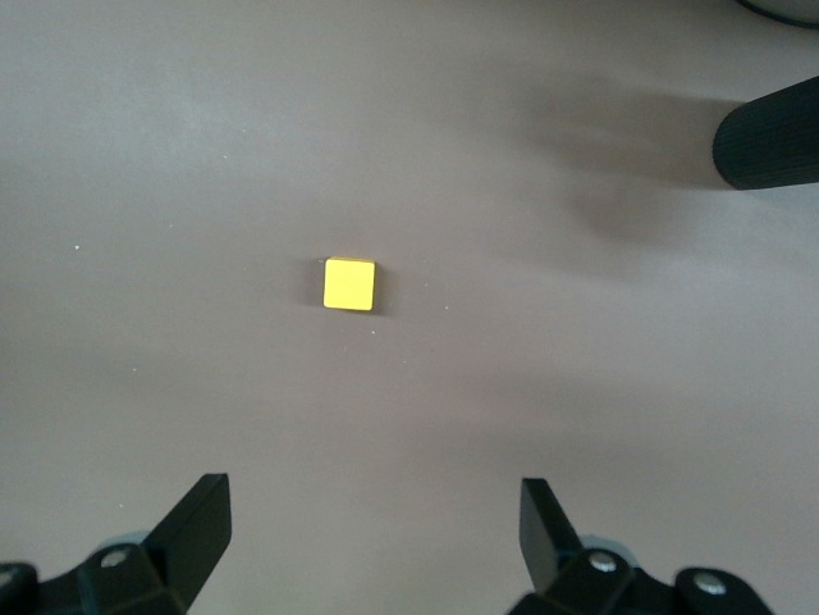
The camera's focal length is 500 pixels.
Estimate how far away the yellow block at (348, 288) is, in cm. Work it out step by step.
Physical size: about 5.1 cm
Opposite edges: (347, 309), (350, 259)
Apparent size = sqrt((350 - 347)^2 + (309 - 259)^2) = 50 px
Depth = focal length * physical size / apparent size = 500 * 5.1 / 50 = 51.0 cm
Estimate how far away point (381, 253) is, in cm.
55.6
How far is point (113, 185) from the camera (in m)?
0.532
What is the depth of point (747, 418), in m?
0.607
